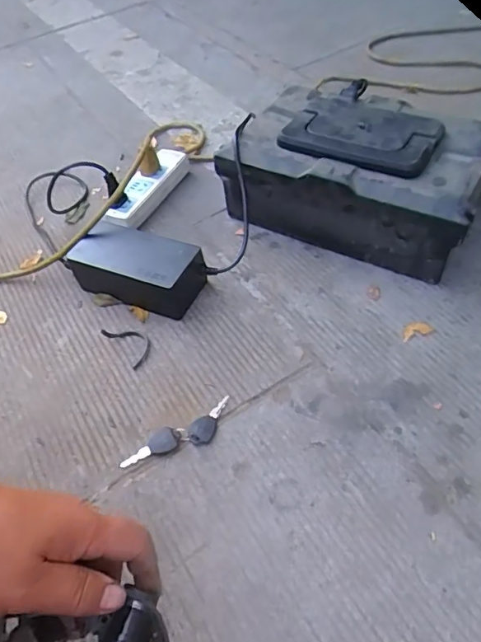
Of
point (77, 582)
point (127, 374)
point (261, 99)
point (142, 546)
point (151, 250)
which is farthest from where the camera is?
point (261, 99)

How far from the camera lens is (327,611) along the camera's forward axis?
396mm

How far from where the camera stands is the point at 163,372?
552 millimetres

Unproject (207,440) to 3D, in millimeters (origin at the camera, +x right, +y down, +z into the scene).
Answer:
(-32, 118, 495)

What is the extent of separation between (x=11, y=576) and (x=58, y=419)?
291mm

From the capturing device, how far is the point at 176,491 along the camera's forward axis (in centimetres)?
46.5

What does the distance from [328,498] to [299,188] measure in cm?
36.5

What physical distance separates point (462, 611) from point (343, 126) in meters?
0.534

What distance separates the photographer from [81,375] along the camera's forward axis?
0.558m

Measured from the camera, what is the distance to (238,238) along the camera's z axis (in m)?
0.696

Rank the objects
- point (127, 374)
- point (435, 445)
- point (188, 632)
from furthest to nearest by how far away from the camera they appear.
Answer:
point (127, 374) → point (435, 445) → point (188, 632)

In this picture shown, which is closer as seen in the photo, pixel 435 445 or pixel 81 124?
pixel 435 445

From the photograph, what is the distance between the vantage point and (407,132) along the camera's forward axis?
23.94 inches

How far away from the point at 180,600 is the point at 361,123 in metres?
0.570

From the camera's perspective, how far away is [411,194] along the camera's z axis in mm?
554

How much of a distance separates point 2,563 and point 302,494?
0.276 m

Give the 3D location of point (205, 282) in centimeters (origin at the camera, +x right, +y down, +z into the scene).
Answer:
(-4.5, -5.0, 62.8)

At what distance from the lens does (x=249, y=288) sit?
0.631 metres

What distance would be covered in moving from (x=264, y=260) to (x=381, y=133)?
21.5 cm

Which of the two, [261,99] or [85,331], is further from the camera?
[261,99]

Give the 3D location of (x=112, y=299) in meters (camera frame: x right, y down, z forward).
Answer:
(-0.161, -0.027, 0.622)

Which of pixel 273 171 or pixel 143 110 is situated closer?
pixel 273 171

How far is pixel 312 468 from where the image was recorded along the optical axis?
18.58 inches
